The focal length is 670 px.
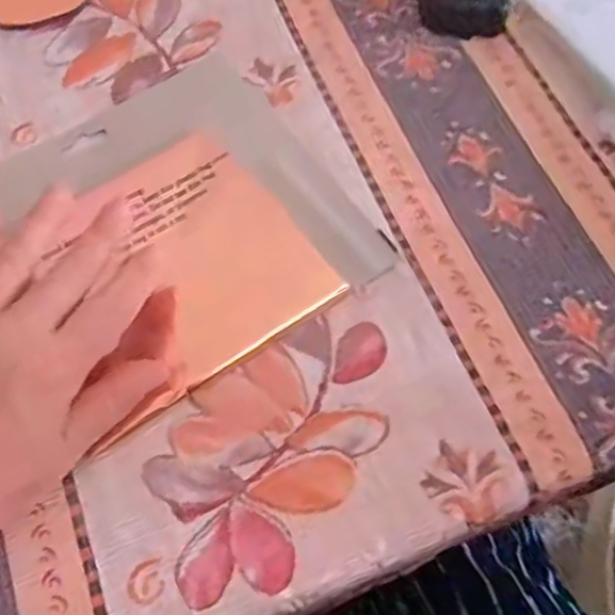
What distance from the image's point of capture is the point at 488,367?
32.9cm

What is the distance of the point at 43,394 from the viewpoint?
252 millimetres

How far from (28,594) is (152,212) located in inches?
7.22

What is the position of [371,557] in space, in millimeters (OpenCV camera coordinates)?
(26, 106, 288)

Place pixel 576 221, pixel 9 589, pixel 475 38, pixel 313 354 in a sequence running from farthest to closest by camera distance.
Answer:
pixel 475 38 → pixel 576 221 → pixel 313 354 → pixel 9 589

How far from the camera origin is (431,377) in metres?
0.326

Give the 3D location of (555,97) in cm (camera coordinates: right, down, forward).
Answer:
(14.3, -12.2, 40.6)

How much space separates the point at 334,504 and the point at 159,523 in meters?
0.076

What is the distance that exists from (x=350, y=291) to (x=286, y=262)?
0.035 m

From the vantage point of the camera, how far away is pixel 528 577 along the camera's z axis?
50.1cm

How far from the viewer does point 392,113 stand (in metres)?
0.390

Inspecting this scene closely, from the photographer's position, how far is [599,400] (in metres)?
0.328

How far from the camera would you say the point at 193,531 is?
0.925ft

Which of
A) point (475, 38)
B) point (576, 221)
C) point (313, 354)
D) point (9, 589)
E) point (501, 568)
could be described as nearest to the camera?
point (9, 589)

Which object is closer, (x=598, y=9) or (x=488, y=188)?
(x=488, y=188)

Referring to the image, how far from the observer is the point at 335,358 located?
324mm

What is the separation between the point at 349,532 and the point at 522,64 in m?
0.291

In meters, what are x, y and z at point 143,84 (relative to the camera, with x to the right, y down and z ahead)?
(-0.095, -0.129, 0.382)

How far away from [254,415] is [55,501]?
9.4 cm

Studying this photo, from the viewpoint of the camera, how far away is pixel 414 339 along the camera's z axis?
1.087 ft

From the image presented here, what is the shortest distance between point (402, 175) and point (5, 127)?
22.0cm

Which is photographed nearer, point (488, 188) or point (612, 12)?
point (488, 188)

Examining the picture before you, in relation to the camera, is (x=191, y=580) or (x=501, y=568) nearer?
(x=191, y=580)
